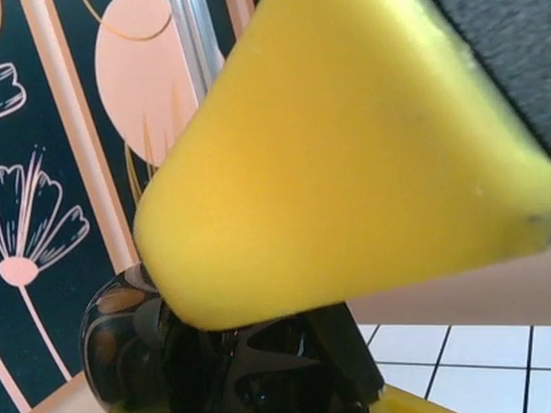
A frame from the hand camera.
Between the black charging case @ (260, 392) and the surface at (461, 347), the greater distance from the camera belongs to the surface at (461, 347).
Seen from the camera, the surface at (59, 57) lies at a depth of 60.6 centimetres.
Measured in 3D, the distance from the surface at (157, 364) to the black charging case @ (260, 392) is 1.6 centimetres.
